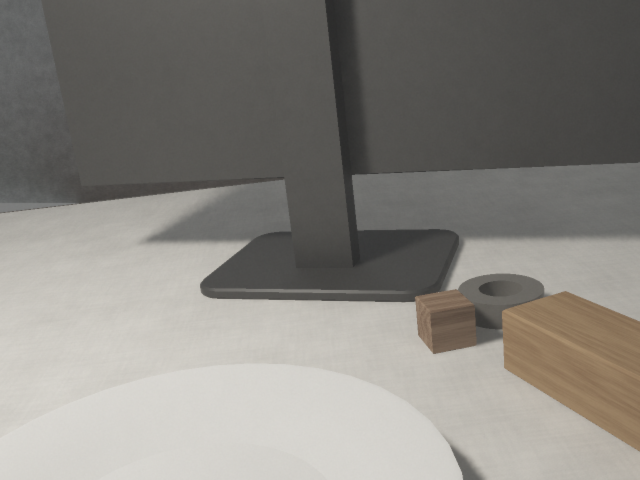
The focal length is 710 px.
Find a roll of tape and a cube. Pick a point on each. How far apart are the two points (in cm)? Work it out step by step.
Roll of tape: pixel (499, 288), depth ≈ 54.6 cm
Cube: pixel (446, 321), depth ≈ 47.6 cm
Difference in the image plane ≈ 5.6 cm
Depth difference = 54.6 - 47.6 = 7.0 cm
Straight-line distance = √(difference in the image plane² + depth difference²) = √(5.6² + 7.0²) = 9.0 cm
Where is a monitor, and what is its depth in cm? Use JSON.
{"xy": [342, 113], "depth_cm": 61.1}
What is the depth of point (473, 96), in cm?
58.2
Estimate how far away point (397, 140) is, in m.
0.614
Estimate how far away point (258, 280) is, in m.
0.633
